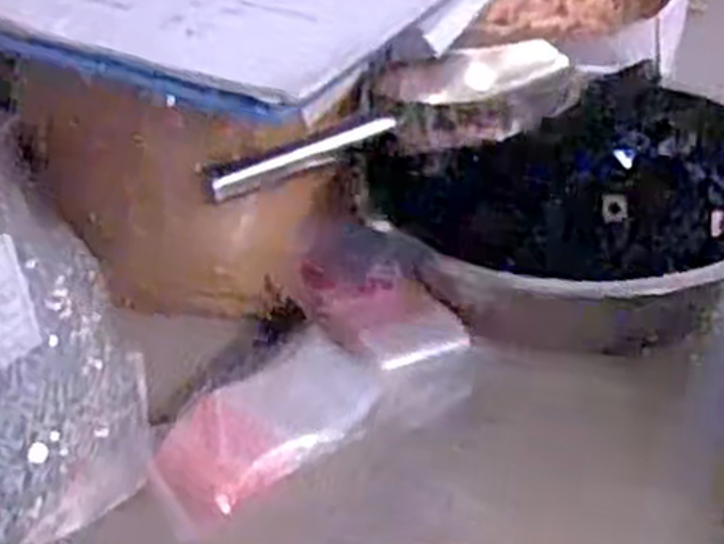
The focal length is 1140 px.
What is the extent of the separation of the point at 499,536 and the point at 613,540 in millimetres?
49

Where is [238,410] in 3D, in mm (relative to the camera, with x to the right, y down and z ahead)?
(-59, 66, 550)

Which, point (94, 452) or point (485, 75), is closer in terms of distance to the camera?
point (94, 452)

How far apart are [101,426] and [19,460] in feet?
0.175

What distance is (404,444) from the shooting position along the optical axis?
54.3cm

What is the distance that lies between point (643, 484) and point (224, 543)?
18.9 cm

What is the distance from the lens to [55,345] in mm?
491

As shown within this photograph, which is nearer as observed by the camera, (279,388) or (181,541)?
(181,541)

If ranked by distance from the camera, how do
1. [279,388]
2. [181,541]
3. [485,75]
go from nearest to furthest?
[181,541] < [279,388] < [485,75]

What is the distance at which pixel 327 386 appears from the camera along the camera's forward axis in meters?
0.571

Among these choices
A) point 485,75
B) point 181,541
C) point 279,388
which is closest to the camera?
point 181,541

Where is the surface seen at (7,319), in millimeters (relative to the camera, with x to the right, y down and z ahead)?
(-144, 19, 468)

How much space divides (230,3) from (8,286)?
0.684ft

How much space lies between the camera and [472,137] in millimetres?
616

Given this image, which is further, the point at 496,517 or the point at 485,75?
the point at 485,75

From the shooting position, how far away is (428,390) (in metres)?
0.572

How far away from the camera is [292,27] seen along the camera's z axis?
585mm

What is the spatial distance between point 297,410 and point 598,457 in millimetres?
144

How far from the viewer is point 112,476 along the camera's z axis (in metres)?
0.546

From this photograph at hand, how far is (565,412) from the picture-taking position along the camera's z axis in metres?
0.556

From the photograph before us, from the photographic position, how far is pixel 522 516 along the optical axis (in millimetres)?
510

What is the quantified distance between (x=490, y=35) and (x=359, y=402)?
369mm

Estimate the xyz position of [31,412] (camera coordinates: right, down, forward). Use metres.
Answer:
(-0.138, 0.058, 0.482)
